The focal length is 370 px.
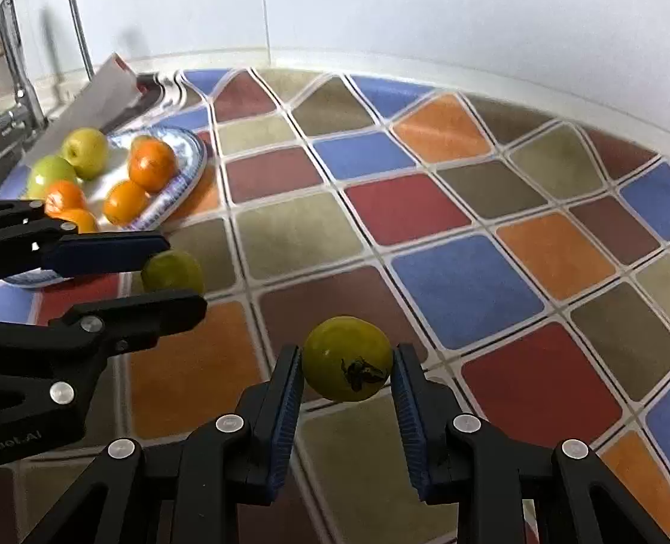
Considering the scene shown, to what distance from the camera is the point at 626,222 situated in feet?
0.74

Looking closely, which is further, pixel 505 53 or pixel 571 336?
pixel 505 53

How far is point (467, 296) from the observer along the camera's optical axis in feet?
0.62

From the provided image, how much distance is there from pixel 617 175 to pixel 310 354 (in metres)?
0.31

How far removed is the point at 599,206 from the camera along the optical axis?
239 millimetres

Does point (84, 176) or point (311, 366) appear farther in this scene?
point (84, 176)

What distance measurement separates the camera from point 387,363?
11.0 cm

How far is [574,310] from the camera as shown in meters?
0.18

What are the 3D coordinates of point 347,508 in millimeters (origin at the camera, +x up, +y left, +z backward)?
(-92, -4, -123)

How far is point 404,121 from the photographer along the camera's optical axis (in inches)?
12.21

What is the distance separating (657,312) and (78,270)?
317 millimetres

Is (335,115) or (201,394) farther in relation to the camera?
(335,115)

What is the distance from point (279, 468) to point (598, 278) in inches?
8.58

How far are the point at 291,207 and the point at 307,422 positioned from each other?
0.15 m

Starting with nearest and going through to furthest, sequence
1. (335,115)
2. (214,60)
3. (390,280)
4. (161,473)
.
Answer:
(161,473) < (390,280) < (335,115) < (214,60)

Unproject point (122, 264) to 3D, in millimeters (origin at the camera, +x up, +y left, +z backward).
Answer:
(2, 92, -141)

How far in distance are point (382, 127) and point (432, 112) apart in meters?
0.05

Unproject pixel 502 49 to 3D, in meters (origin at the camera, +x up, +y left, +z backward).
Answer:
(0.197, -0.149, -0.260)

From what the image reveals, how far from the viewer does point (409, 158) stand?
0.28 metres

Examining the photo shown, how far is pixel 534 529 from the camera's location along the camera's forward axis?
0.11 metres

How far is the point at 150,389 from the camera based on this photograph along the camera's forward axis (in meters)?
0.16

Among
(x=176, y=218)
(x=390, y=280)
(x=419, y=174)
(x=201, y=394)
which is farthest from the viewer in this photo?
(x=419, y=174)

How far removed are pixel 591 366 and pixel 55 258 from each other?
0.25m
